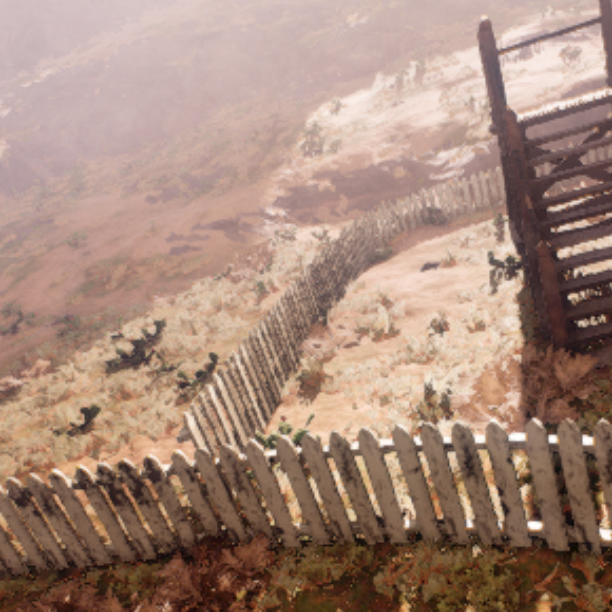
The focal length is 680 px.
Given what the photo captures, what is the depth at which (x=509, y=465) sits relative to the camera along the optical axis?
428 centimetres

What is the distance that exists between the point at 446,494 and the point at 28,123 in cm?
4985

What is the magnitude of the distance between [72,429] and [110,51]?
152 ft

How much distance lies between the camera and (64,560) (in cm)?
649

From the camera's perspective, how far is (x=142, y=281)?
79.8ft

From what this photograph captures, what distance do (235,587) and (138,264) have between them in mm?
21597

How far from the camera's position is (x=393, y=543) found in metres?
4.99

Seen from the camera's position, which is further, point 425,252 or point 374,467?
point 425,252

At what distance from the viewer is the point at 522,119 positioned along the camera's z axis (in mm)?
8979

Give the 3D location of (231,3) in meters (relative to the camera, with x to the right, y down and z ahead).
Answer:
(-4.51, -19.89, 52.66)

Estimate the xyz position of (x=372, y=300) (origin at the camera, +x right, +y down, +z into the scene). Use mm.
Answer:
(1267, -17, 12536)

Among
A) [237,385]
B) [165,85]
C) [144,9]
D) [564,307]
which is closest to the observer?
[564,307]

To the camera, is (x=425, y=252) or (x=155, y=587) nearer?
(x=155, y=587)

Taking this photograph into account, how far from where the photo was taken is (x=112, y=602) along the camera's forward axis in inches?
201

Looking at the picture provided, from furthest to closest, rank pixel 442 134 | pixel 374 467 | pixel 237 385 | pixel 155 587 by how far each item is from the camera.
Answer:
1. pixel 442 134
2. pixel 237 385
3. pixel 155 587
4. pixel 374 467

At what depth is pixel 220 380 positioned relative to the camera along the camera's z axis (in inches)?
296

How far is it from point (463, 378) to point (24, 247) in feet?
98.3

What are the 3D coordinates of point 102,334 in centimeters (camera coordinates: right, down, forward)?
(-482, 88, 1755)

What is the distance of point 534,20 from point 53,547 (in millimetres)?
32423

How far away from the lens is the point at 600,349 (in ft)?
23.1

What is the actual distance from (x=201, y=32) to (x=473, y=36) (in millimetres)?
20745

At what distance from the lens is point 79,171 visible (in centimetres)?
4173

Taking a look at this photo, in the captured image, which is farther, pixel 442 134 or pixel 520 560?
pixel 442 134
